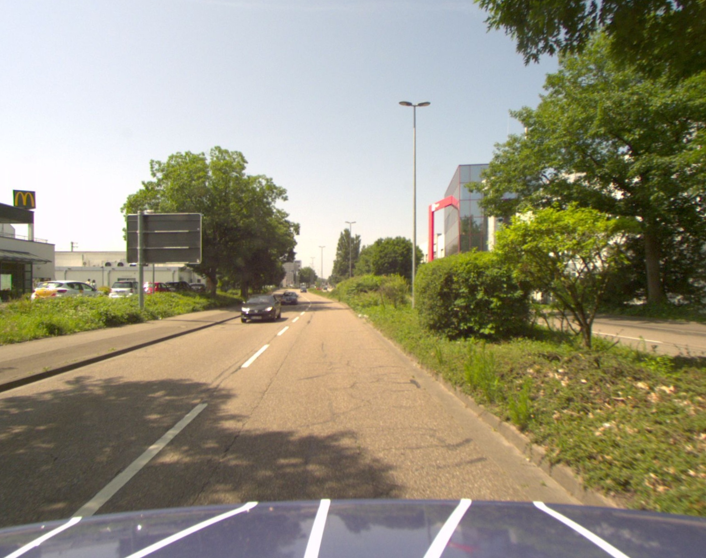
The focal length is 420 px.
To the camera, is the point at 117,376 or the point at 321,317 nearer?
the point at 117,376

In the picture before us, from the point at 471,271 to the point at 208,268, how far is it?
26.1 m

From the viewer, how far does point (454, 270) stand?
9.51 metres

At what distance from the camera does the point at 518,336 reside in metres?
9.49

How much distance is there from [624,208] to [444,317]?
15.5 m

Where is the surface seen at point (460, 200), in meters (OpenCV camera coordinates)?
(13.67, -10.15, 55.90)

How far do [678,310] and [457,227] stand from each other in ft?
119

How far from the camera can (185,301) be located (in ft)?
84.5

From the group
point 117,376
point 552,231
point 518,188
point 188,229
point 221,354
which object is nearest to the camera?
point 552,231

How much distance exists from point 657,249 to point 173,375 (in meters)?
24.7

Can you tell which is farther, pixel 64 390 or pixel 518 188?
pixel 518 188

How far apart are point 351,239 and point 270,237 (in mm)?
23271

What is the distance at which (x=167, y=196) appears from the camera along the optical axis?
27.2 m

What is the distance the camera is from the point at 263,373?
8311 mm

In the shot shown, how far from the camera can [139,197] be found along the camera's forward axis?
3015 cm

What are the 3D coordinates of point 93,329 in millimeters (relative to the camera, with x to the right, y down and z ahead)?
(-9062, 1766, 13740)

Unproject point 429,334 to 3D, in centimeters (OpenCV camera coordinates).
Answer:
(176, 133, 994)

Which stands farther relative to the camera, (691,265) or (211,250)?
(211,250)

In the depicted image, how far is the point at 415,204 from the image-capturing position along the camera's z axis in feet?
65.3

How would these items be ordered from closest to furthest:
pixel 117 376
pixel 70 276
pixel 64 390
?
pixel 64 390 < pixel 117 376 < pixel 70 276

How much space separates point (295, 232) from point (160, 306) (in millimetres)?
26582

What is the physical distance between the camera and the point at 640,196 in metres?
18.5

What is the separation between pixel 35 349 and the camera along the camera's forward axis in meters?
10.3
